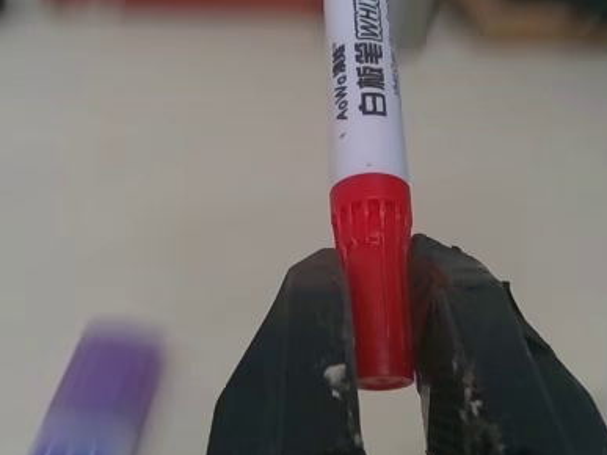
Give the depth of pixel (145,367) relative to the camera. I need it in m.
0.187 m

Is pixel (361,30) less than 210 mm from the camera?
yes

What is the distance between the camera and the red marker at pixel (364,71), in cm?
11.4 cm

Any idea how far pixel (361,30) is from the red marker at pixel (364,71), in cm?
1.0 cm

